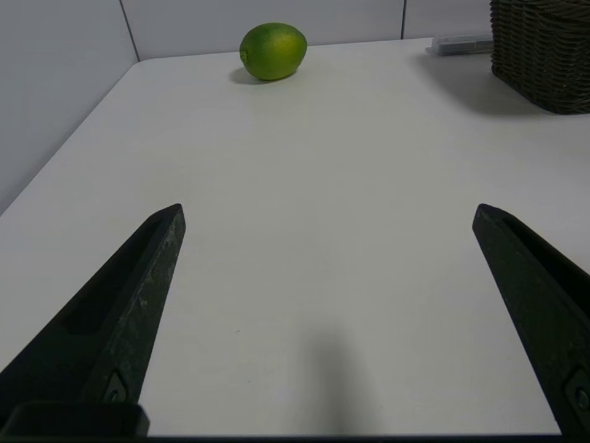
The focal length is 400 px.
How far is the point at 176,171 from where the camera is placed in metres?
0.35

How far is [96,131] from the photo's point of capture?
427mm

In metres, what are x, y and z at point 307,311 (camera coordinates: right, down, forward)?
(0.007, 0.051, 0.228)

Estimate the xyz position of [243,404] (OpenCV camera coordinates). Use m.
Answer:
(-0.025, 0.088, 0.190)

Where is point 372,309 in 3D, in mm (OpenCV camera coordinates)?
(44, 50, 225)

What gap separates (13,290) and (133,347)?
9.14 inches

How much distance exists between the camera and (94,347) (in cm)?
7.0

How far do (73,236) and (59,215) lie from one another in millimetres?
36

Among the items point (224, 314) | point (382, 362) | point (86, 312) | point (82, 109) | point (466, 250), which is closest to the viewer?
point (86, 312)

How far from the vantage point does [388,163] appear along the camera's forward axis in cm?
33.7

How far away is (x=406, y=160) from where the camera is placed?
33.9cm

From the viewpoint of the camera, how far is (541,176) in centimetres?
30.9

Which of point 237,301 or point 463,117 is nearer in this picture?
point 237,301

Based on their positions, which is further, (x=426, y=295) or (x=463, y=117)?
(x=463, y=117)

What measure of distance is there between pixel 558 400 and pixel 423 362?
0.12 metres

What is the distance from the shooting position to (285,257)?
0.26m

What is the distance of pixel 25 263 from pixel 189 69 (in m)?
0.37

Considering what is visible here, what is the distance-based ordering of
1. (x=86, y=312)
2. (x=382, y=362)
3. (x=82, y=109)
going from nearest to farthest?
(x=86, y=312) → (x=382, y=362) → (x=82, y=109)

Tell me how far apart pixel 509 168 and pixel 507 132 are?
0.197 feet

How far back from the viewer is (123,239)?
0.941ft

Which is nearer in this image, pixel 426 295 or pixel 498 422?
pixel 498 422

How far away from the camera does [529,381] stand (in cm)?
18.8

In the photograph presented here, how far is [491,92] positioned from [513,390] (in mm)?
342
